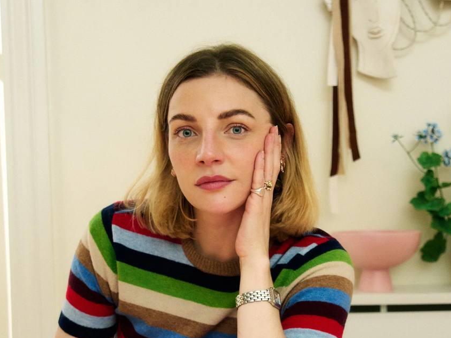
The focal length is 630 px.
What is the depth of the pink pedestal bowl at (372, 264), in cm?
216.0
